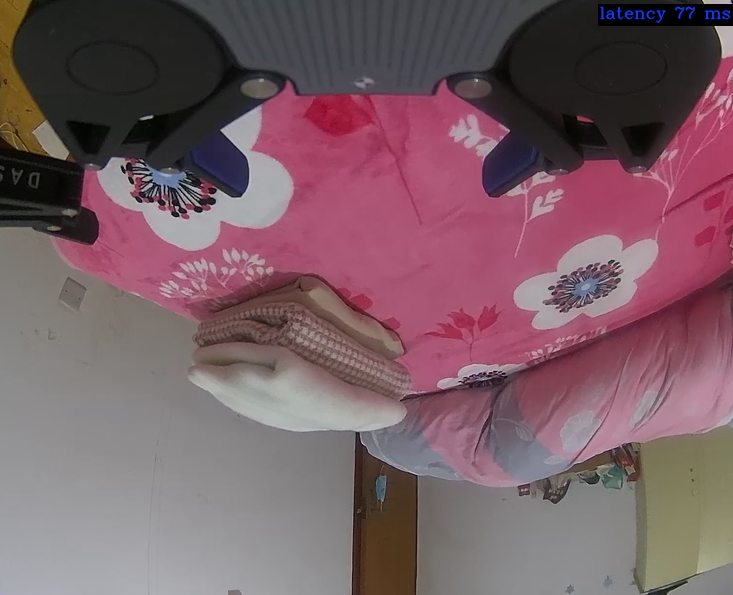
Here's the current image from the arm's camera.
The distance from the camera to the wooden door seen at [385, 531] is 1.898 m.
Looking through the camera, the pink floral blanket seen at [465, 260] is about 0.441 m away.
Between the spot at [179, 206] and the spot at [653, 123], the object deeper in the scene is the spot at [179, 206].
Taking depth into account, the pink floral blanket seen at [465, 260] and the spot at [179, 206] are 0.340 m apart.
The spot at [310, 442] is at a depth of 1.678 m.
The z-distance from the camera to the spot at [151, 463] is 0.970 m.
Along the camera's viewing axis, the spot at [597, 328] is 0.593 m out.
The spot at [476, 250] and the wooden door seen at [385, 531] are 2.107 m apart.
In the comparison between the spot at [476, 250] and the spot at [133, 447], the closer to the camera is the spot at [476, 250].
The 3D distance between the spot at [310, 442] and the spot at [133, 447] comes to 0.916 m.
